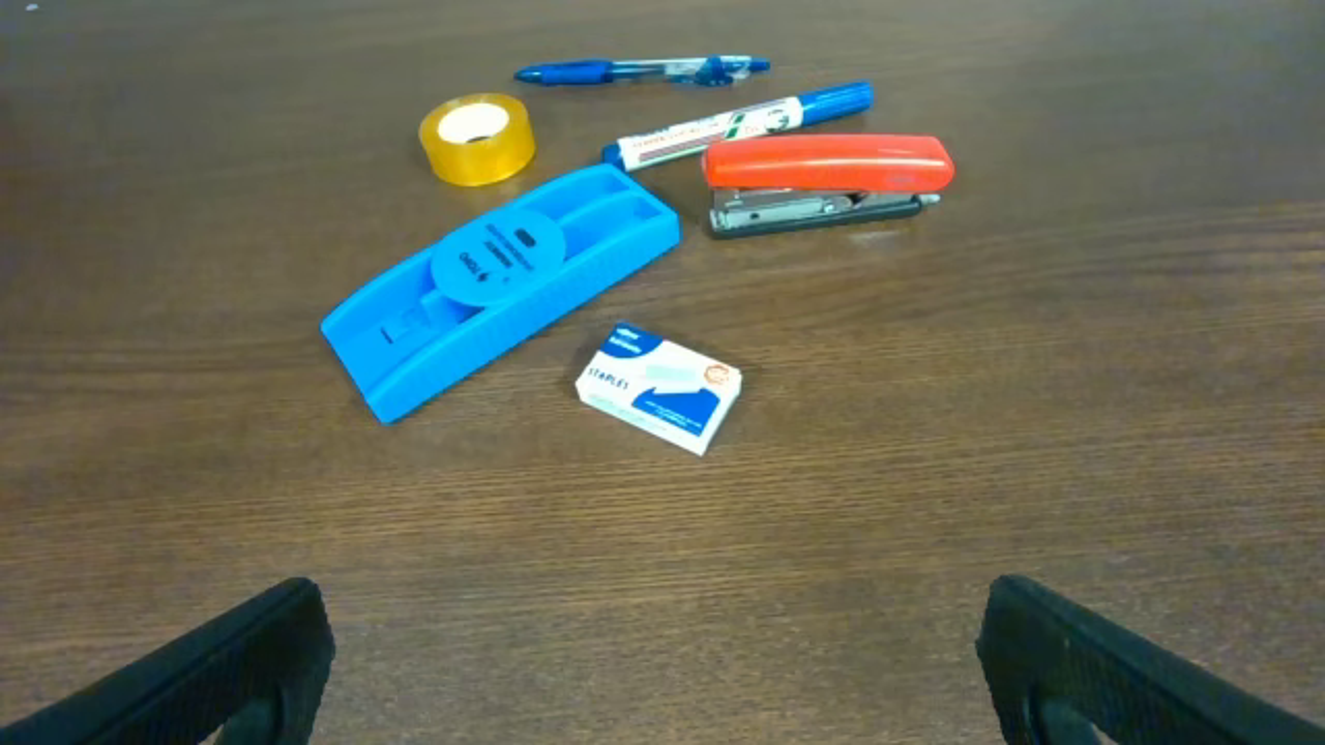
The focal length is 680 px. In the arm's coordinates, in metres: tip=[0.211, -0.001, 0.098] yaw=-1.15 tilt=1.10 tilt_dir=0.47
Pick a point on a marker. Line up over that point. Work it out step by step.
Marker: at (738, 125)
Where the gripper would land: (692, 735)
Offset right in the image ~ 0.026 m
Offset up in the image ~ 0.261 m
Image right, in the arm's axes = (cos(yaw), sin(yaw)) = (cos(-1.15), sin(-1.15)) = (0.408, -0.913)
Image up, in the arm's axes = (-sin(yaw), cos(yaw)) = (0.913, 0.408)
Move = offset right * image right + offset up * image up = 0.026 * (0.408, -0.913) + 0.261 * (0.913, 0.408) = (0.249, 0.083) m
Target = tip + move = (0.211, -0.001) + (0.249, 0.083) = (0.460, 0.082) m
Length of the move = sqrt(0.249**2 + 0.083**2) = 0.262 m
Lined up to begin with (within 0.02 m)? 0.262 >= 0.02, so no
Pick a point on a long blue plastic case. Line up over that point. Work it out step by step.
Long blue plastic case: at (497, 280)
Where the gripper would land: (692, 735)
Offset right in the image ~ -0.071 m
Offset up in the image ~ 0.151 m
Image right, in the arm's axes = (cos(yaw), sin(yaw)) = (cos(-1.15), sin(-1.15)) = (0.408, -0.913)
Image up, in the arm's axes = (-sin(yaw), cos(yaw)) = (0.913, 0.408)
Move = offset right * image right + offset up * image up = -0.071 * (0.408, -0.913) + 0.151 * (0.913, 0.408) = (0.109, 0.126) m
Target = tip + move = (0.211, -0.001) + (0.109, 0.126) = (0.320, 0.125) m
Length of the move = sqrt(0.109**2 + 0.126**2) = 0.167 m
Lined up to begin with (within 0.02 m)? 0.167 >= 0.02, so no
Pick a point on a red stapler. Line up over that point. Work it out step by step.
Red stapler: at (831, 176)
Where the gripper would land: (692, 735)
Offset right in the image ~ 0.060 m
Offset up in the image ~ 0.198 m
Image right, in the arm's axes = (cos(yaw), sin(yaw)) = (cos(-1.15), sin(-1.15)) = (0.408, -0.913)
Image up, in the arm's axes = (-sin(yaw), cos(yaw)) = (0.913, 0.408)
Move = offset right * image right + offset up * image up = 0.060 * (0.408, -0.913) + 0.198 * (0.913, 0.408) = (0.205, 0.026) m
Target = tip + move = (0.211, -0.001) + (0.205, 0.026) = (0.416, 0.025) m
Length of the move = sqrt(0.205**2 + 0.026**2) = 0.207 m
Lined up to begin with (within 0.02 m)? 0.207 >= 0.02, so no
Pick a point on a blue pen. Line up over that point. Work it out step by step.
Blue pen: at (644, 71)
Where the gripper would land: (692, 735)
Offset right in the image ~ -0.021 m
Offset up in the image ~ 0.329 m
Image right, in the arm's axes = (cos(yaw), sin(yaw)) = (cos(-1.15), sin(-1.15)) = (0.408, -0.913)
Image up, in the arm's axes = (-sin(yaw), cos(yaw)) = (0.913, 0.408)
Move = offset right * image right + offset up * image up = -0.021 * (0.408, -0.913) + 0.329 * (0.913, 0.408) = (0.292, 0.153) m
Target = tip + move = (0.211, -0.001) + (0.292, 0.153) = (0.503, 0.152) m
Length of the move = sqrt(0.292**2 + 0.153**2) = 0.330 m
Lined up to begin with (within 0.02 m)? 0.330 >= 0.02, so no
